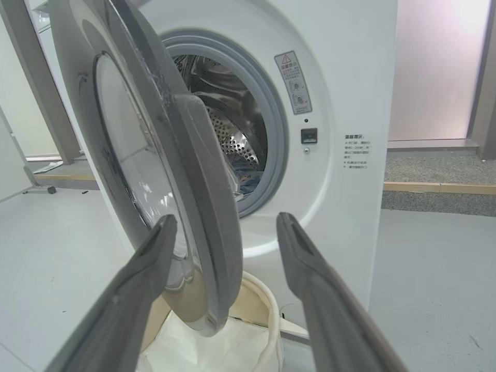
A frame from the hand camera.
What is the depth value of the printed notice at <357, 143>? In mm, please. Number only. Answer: 321
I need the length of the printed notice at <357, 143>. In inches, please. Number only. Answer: 1.8
